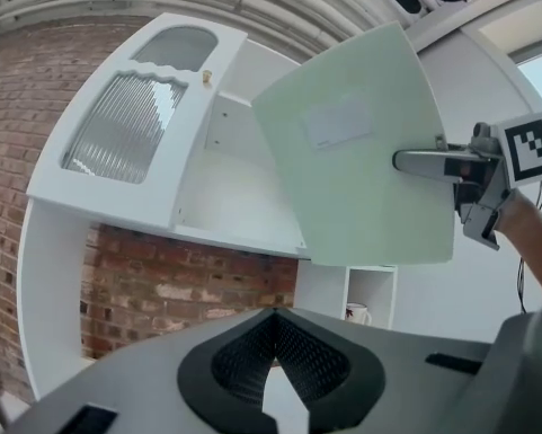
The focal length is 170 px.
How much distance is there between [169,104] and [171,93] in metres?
0.03

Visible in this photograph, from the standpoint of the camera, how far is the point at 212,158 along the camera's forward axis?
0.56m

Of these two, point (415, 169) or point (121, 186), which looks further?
point (121, 186)

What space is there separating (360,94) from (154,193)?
0.32 meters

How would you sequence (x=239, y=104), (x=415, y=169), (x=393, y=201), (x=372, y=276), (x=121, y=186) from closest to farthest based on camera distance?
(x=415, y=169) < (x=393, y=201) < (x=121, y=186) < (x=239, y=104) < (x=372, y=276)

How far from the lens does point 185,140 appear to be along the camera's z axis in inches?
10.81

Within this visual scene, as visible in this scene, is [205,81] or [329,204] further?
[205,81]

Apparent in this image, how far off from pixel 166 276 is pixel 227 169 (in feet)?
1.37

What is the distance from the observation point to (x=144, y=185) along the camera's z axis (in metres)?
0.24

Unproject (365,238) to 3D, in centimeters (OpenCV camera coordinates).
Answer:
(14.2, 3.1, 23.3)

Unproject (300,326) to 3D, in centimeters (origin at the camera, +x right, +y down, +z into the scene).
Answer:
(1.4, 5.4, 7.4)

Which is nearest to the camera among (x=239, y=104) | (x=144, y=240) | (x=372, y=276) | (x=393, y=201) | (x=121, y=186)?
(x=393, y=201)

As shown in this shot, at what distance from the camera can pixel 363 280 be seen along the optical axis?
0.61 m

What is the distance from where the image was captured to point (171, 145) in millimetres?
263

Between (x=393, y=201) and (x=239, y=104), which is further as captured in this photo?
(x=239, y=104)

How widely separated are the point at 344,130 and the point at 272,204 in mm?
448

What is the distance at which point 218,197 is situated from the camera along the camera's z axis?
0.55 metres

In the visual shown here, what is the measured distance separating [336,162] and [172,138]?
273mm

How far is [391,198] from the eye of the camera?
19.2cm

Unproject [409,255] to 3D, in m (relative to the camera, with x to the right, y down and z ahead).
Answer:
(0.201, 0.053, 0.201)

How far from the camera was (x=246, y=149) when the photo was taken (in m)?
0.54

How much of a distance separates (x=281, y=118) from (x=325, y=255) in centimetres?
23.6

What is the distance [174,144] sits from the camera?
0.869 ft
